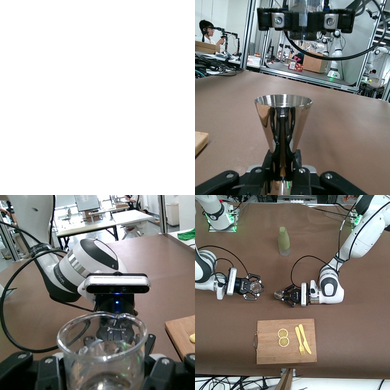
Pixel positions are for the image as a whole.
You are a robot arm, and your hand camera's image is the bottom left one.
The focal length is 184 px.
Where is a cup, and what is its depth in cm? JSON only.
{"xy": [102, 352], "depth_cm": 13.6}
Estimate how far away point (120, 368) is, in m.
0.104
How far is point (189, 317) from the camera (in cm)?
46.9
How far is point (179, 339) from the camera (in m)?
0.408
